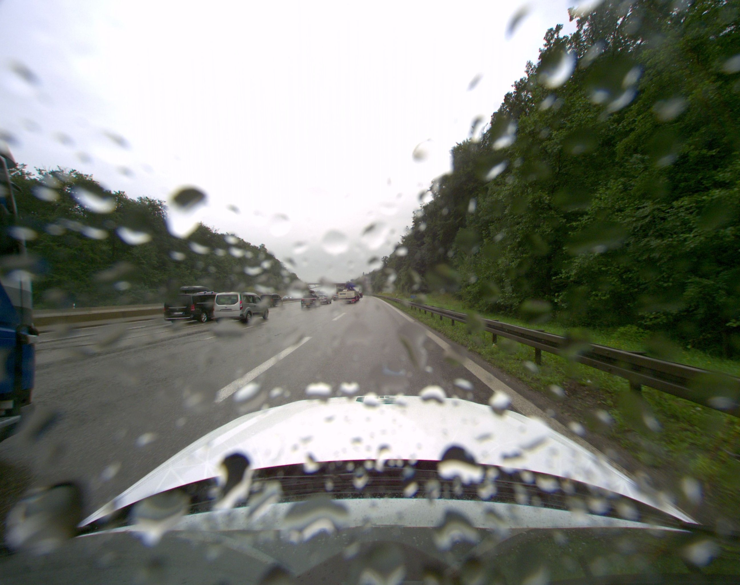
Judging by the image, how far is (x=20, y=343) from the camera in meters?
2.67

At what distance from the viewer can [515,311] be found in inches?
677

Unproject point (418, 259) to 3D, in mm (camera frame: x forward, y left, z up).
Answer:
(70855, -11116, 7818)

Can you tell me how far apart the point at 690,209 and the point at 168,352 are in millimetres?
14409

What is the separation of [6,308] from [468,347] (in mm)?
7494

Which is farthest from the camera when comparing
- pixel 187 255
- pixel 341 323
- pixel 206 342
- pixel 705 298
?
pixel 187 255

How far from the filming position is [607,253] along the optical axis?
1053cm

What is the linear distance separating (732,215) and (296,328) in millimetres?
13876

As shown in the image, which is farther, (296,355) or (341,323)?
(341,323)

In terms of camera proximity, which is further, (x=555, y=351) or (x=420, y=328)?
(x=420, y=328)

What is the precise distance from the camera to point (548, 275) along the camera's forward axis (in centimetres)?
1504

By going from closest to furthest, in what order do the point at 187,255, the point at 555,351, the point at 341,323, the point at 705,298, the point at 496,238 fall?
1. the point at 555,351
2. the point at 705,298
3. the point at 341,323
4. the point at 496,238
5. the point at 187,255

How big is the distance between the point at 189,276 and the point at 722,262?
314 ft

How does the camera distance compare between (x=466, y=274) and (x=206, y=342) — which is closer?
(x=206, y=342)

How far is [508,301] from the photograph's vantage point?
15623 millimetres

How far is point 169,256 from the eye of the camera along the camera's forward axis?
78.7 meters

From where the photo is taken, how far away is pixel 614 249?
1020 cm

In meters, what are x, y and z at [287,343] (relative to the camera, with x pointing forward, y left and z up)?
(8.56, 2.71, -1.61)

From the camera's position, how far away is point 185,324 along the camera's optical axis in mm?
15950

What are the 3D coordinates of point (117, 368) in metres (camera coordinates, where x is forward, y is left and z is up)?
(6.13, 5.71, -1.71)

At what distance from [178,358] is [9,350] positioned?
5.06 m

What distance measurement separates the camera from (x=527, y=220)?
12760 millimetres

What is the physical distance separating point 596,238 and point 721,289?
3.71m
